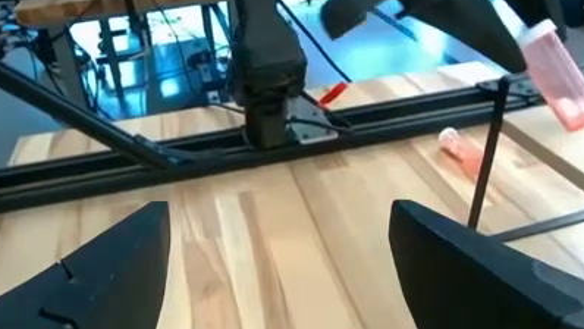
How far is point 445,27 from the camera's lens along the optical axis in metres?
0.28

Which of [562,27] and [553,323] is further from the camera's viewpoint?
[562,27]

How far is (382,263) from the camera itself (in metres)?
0.46

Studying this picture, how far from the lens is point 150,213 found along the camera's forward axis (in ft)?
0.31

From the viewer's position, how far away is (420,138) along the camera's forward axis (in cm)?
63.5

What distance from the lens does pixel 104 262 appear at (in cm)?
7.2

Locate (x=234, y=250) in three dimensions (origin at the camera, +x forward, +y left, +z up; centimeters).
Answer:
(48.0, 6.0, -8.6)

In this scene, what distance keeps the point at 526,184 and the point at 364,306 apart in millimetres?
255

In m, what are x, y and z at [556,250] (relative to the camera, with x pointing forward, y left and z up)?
(0.468, -0.245, -0.079)

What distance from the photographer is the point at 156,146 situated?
563mm

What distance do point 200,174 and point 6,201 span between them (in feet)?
0.76

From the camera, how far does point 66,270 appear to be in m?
0.07

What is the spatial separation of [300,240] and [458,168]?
0.726 ft

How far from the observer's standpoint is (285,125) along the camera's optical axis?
0.60 m

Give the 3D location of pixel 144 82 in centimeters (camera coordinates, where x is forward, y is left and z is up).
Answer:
(235.1, 75.5, 41.6)

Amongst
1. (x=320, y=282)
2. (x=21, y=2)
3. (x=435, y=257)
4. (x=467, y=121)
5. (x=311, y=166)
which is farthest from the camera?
(x=21, y=2)

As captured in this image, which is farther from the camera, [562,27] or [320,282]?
[320,282]

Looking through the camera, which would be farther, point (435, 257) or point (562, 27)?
point (562, 27)

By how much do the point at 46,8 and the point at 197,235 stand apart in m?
1.15

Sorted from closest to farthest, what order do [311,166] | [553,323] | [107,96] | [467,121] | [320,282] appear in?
1. [553,323]
2. [320,282]
3. [311,166]
4. [467,121]
5. [107,96]

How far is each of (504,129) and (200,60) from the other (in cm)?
219.1

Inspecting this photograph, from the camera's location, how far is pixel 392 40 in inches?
117.07
